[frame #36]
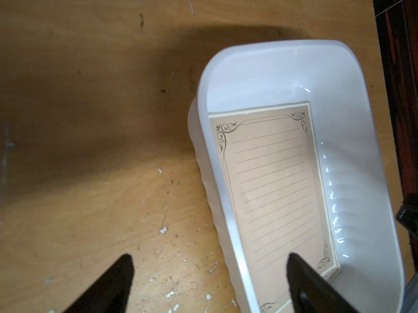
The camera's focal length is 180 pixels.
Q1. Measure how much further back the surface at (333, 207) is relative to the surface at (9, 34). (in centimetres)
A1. 15.6 cm

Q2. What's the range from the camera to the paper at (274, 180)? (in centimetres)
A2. 24.9 cm

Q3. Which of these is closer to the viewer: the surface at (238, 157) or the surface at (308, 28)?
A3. the surface at (238, 157)

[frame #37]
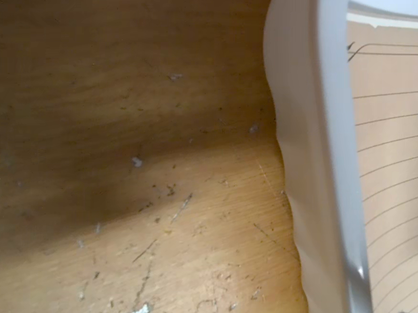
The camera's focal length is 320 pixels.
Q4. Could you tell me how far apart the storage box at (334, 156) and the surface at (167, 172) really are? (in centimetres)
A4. 7.4 cm

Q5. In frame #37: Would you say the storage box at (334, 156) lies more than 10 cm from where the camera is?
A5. nope

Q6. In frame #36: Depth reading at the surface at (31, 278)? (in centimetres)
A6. 13.6 cm

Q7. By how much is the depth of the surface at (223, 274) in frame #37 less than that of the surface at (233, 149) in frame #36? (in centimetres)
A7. 7.5 cm

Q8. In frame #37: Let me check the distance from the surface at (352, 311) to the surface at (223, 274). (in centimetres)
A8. 7.4 cm

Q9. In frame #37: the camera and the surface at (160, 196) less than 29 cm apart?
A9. yep

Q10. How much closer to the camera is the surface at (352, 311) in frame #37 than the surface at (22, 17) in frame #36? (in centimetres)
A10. 6.4 cm

